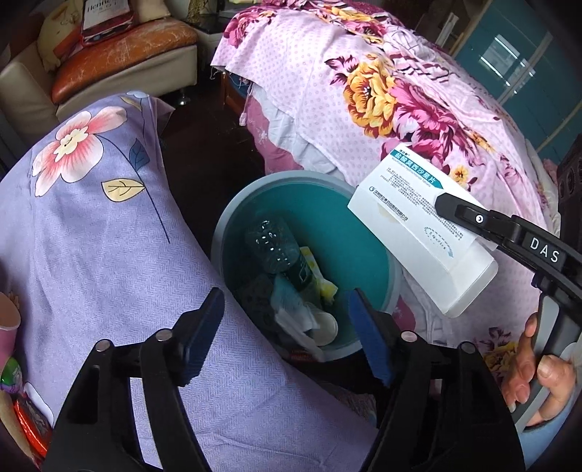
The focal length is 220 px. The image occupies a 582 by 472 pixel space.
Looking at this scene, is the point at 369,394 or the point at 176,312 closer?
the point at 176,312

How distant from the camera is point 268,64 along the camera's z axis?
1.152ft

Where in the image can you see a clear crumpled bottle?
(271, 243)

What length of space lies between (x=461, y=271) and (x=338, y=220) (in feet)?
0.755

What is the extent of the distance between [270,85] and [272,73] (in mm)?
27

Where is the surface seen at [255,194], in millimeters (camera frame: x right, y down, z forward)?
(-36, -52, 272)

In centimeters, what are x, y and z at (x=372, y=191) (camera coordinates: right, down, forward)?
(7.3, -3.7, 17.4)

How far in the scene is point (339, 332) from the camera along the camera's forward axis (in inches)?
10.70

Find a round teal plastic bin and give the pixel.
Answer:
(367, 232)

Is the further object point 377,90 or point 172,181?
point 172,181

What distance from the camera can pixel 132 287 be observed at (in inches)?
5.71

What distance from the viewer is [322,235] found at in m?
0.395

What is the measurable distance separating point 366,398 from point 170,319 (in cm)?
27.1

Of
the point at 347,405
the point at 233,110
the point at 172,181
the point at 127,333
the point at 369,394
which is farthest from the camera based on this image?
the point at 172,181

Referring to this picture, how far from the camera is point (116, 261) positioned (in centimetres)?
14.7

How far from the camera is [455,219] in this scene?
0.414ft

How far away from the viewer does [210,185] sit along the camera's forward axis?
79.3 cm

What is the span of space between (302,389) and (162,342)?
0.130 meters

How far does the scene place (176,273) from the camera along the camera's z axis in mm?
157
